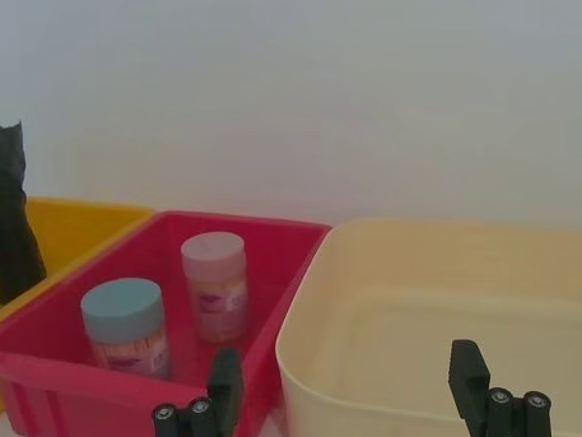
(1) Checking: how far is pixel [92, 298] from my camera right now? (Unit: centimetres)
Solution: I'd estimate 33.4 cm.
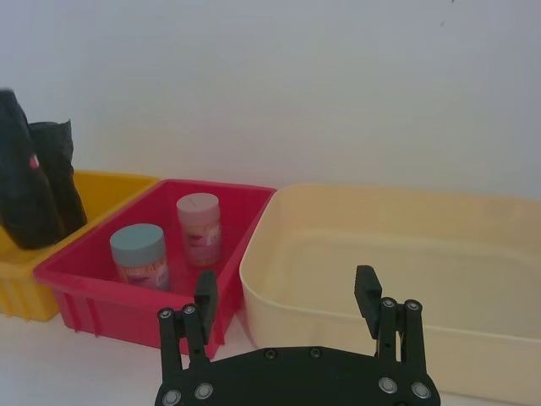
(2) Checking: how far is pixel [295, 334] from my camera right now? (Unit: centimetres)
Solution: I'd estimate 25.7 cm.
